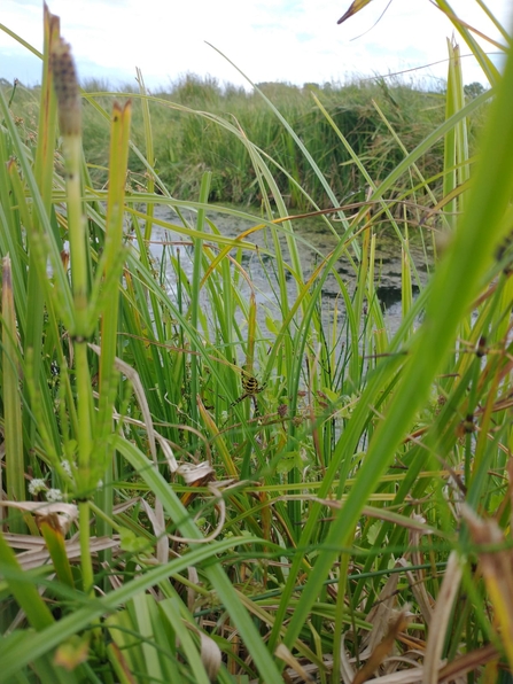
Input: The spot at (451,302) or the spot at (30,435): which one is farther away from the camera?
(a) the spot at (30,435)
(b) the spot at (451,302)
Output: a
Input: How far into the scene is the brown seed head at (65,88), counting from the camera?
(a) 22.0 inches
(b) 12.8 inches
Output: b
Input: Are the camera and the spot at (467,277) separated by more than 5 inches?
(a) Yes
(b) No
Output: a
